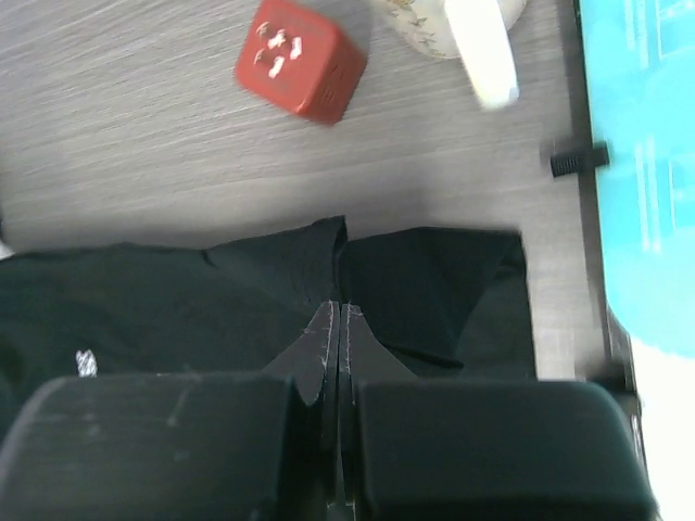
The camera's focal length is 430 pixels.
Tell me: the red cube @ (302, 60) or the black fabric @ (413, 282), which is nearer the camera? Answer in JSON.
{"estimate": "red cube"}
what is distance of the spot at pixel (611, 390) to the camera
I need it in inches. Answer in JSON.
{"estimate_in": 10.2}
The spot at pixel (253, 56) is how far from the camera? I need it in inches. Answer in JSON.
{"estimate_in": 10.0}
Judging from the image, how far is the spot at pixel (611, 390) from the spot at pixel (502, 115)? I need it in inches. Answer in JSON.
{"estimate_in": 7.2}
